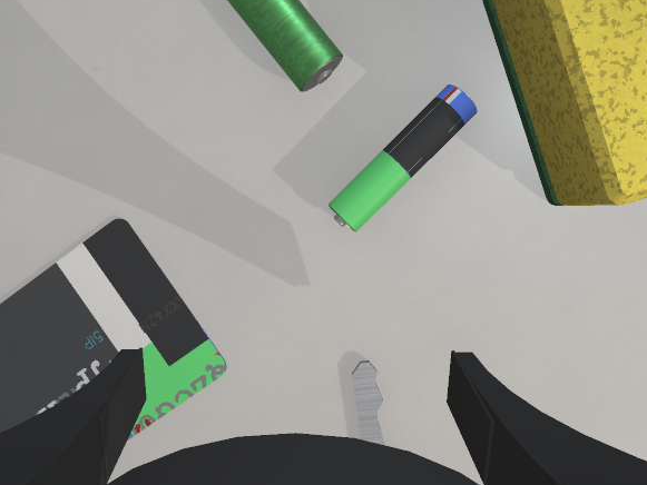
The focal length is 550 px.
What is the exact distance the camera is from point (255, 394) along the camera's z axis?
15.4 cm

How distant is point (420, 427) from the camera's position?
0.153 meters

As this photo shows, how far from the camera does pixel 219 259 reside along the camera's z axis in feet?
0.500

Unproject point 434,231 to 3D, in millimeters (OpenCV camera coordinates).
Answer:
(30, -3, 150)

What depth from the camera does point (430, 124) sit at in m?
0.138

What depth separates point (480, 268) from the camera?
150 millimetres

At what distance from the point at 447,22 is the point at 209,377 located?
0.117 m

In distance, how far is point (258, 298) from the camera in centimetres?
15.3

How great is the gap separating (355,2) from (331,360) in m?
0.098

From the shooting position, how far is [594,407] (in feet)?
0.496

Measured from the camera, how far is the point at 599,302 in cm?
14.9

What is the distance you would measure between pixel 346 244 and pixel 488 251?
0.038 meters

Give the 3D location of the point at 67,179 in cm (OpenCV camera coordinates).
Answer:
(-7.4, -1.8, 15.3)
